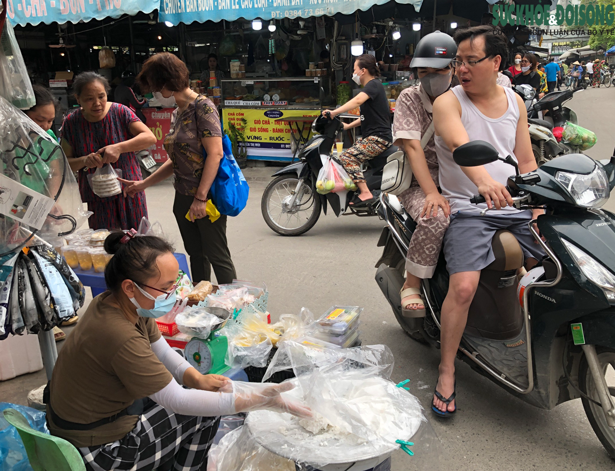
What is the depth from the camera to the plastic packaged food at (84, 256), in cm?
324.8
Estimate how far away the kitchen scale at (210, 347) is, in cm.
257.8
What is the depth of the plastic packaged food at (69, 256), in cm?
329.3
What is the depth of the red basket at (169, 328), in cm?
281.2
